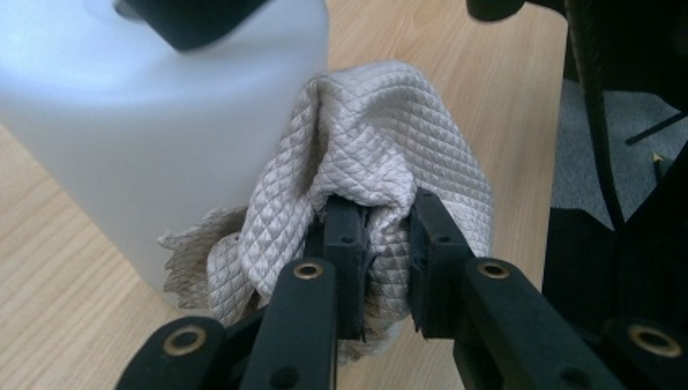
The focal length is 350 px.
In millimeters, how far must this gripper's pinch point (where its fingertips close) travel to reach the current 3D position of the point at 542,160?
181

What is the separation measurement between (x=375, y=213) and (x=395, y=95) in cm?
3.1

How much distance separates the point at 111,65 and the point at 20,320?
145 mm

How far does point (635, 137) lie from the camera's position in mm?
1174

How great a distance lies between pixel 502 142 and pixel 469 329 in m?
0.208

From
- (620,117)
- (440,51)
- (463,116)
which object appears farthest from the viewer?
(620,117)

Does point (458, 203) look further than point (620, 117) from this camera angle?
No

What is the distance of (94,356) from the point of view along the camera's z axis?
0.145 meters

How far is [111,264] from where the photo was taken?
168 millimetres

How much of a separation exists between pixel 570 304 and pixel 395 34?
26.5 cm

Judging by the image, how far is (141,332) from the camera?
0.498ft

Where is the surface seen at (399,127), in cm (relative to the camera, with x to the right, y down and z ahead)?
(1.5, -1.8, 9.3)

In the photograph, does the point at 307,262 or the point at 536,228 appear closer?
the point at 307,262

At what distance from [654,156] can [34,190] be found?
1533 mm

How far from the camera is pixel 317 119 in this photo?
0.295 ft

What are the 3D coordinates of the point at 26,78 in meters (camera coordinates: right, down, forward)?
(-0.059, -0.022, 0.065)

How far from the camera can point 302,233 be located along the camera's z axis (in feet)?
0.299

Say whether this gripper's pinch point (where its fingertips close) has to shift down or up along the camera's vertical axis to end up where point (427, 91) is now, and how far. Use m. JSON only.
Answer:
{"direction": "up", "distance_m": 0.034}

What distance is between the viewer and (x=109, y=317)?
0.506 feet

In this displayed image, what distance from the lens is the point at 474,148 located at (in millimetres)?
239

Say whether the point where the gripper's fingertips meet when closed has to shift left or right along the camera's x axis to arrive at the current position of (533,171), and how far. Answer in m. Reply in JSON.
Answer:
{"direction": "right", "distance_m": 0.115}

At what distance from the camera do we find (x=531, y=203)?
8.49 inches

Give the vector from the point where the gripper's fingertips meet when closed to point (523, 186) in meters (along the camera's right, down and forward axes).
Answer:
(0.104, -0.013, 0.110)

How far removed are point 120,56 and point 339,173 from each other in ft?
0.172

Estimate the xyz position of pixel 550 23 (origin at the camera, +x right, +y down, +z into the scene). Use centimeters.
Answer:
(21.2, -17.6, 35.8)

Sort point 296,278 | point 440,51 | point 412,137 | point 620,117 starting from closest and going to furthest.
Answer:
point 296,278 → point 412,137 → point 440,51 → point 620,117

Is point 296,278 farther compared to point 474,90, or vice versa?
point 474,90
